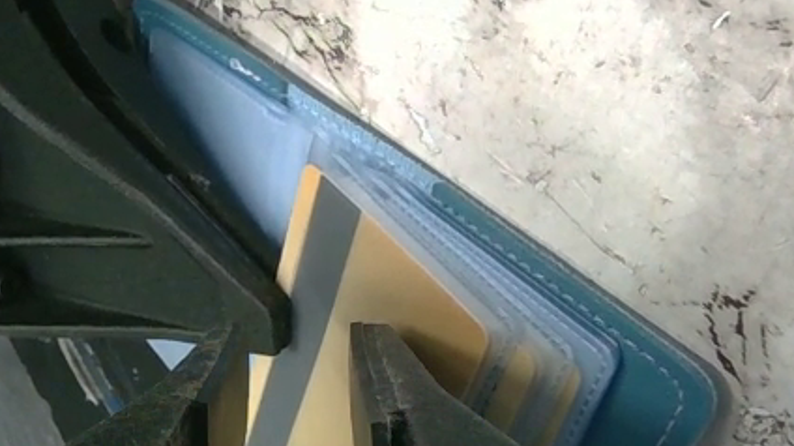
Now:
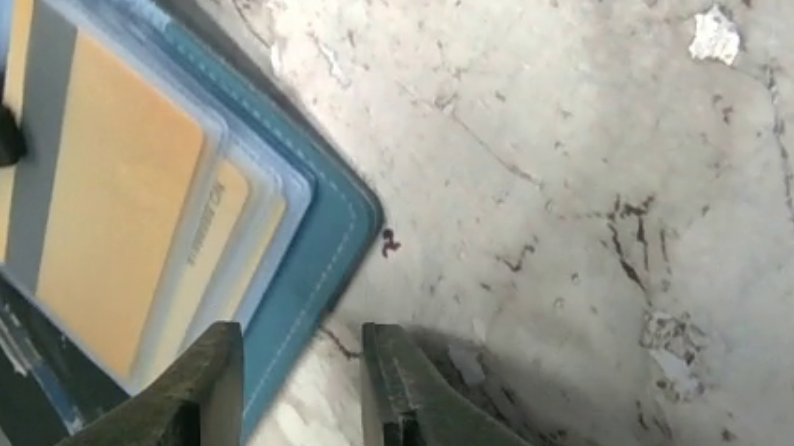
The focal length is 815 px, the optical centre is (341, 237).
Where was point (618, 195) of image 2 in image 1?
[717, 286]
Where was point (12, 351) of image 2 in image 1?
[84, 379]
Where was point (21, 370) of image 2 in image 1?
[92, 398]
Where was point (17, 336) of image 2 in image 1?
[90, 365]
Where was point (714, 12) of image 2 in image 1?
out of view
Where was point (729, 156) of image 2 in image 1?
out of view
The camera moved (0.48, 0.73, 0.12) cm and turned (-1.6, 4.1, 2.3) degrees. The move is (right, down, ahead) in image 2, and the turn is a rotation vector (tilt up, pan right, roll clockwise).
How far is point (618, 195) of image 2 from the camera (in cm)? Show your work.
In image 1: (717, 286)
Lens distortion: small
Corrected for the turn = (717, 286) rotated by (1.6, -4.1, -2.3) degrees = (649, 249)
Disparity in y = 249 - 195 = 54 px
Pixels from centre = 249 - 237 = 12 px
Depth = (focal length * move down - pixels from centre * move ahead) / disparity = (815 * 0.73 - 12 * 0.12) / 54 = (594.95 - 1.44) / 54 = 593.51 / 54 = 11.0 cm
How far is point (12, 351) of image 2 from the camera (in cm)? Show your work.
In image 1: (84, 379)
Lens distortion: small
Corrected for the turn = (84, 379) rotated by (1.6, -4.1, -2.3) degrees = (25, 371)
Disparity in y = 371 - 351 = 20 px
Pixels from centre = 371 - 237 = 134 px
Depth = (focal length * move down - pixels from centre * move ahead) / disparity = (815 * 0.73 - 134 * 0.12) / 20 = (594.95 - 16.08) / 20 = 578.87 / 20 = 28.9 cm
